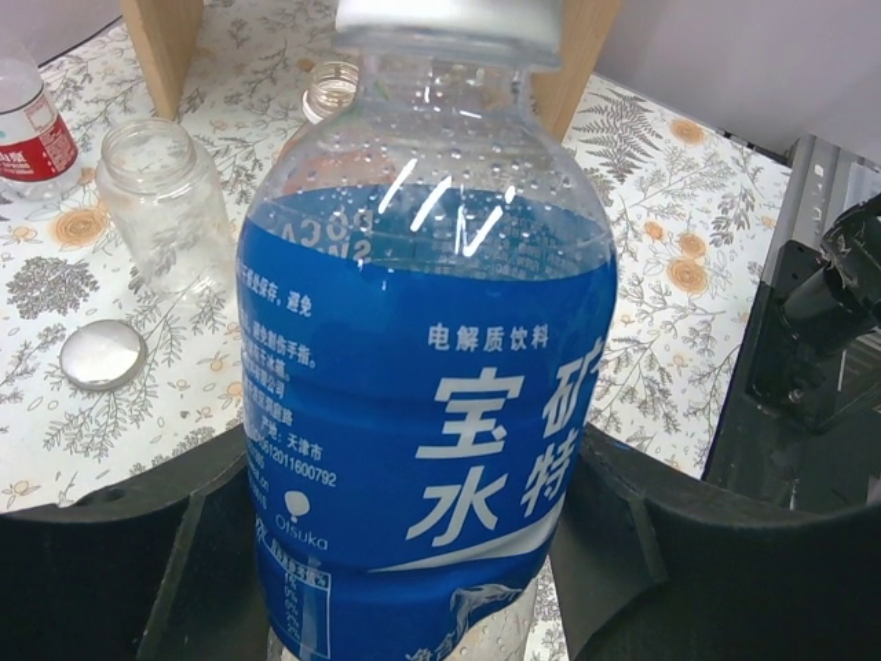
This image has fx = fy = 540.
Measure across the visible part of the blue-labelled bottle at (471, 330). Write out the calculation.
True size ≈ 5.1 cm
Edges: (244, 330), (606, 330)
Apparent size = 606 - 244 = 362 px
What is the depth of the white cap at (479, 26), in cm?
7.5
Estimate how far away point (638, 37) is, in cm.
64.0
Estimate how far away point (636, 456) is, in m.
0.097
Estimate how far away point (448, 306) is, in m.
0.063
